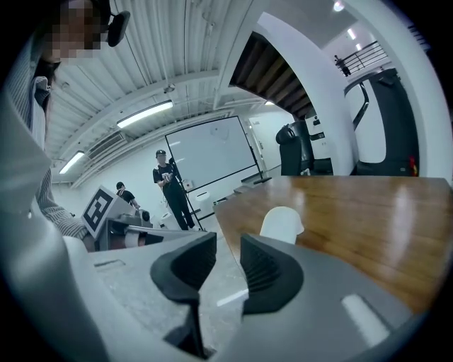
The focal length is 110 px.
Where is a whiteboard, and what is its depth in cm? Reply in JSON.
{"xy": [209, 151], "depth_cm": 154.1}
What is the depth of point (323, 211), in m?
0.256
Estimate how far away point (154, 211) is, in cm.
279.8
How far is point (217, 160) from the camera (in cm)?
157.8
